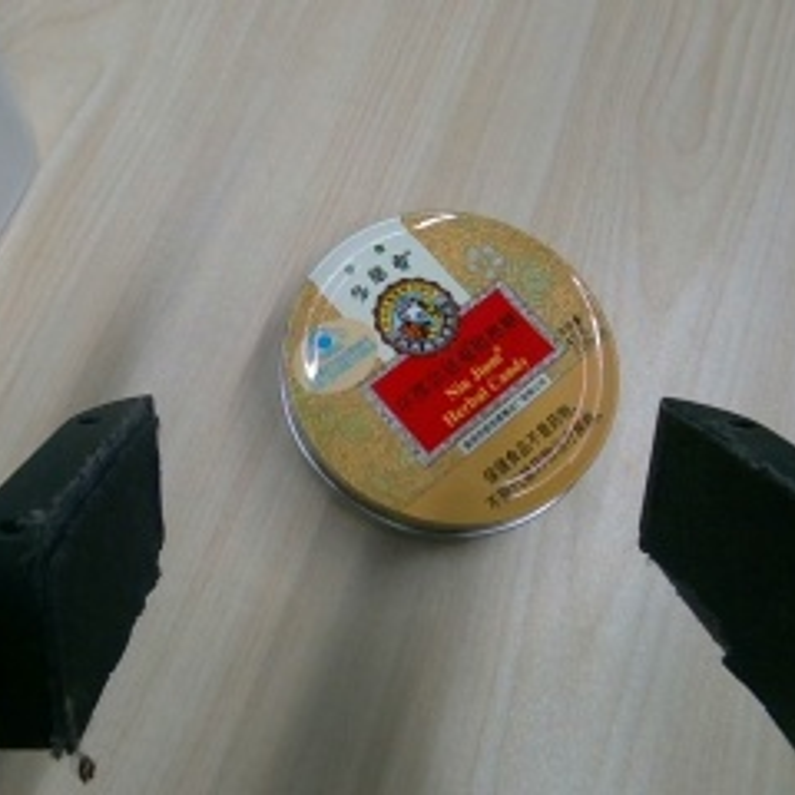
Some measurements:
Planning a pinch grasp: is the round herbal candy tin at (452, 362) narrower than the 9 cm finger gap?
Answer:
Yep
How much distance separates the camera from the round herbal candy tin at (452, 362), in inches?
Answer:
5.9 in
